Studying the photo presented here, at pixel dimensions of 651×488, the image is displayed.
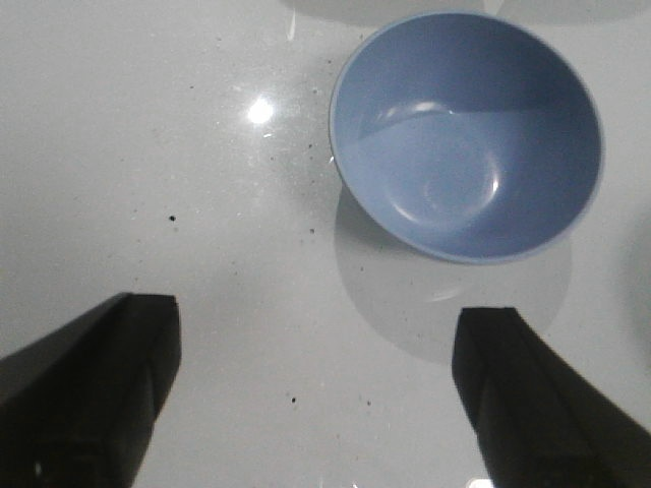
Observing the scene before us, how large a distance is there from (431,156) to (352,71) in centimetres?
7.3

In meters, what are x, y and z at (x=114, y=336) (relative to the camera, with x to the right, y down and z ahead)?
(-0.038, 0.021, 0.090)

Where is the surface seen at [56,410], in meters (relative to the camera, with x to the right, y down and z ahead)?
(-0.038, 0.027, 0.072)

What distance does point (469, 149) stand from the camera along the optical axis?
0.974 feet

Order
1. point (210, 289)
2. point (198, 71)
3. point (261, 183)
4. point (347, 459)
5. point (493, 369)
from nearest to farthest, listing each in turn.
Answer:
1. point (493, 369)
2. point (347, 459)
3. point (210, 289)
4. point (261, 183)
5. point (198, 71)

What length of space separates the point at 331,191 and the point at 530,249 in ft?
0.37

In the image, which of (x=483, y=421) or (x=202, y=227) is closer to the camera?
(x=483, y=421)

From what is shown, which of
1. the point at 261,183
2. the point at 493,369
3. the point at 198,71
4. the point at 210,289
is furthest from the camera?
the point at 198,71

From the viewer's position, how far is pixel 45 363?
80 millimetres

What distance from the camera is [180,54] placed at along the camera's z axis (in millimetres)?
312

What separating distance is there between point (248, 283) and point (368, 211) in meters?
0.08

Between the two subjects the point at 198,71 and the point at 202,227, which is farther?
the point at 198,71

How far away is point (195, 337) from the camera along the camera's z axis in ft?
0.85

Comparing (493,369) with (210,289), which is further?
(210,289)

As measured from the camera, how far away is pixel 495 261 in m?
0.22

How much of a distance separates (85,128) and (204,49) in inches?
3.40

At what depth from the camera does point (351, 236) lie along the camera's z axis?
0.28m

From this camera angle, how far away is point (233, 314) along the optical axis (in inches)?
10.40

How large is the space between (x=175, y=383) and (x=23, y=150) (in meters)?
0.16

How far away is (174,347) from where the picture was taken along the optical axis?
0.10 meters

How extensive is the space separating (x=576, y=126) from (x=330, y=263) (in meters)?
0.15

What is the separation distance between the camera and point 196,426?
0.810 feet

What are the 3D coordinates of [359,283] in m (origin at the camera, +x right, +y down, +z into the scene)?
(0.018, 0.034, 0.273)
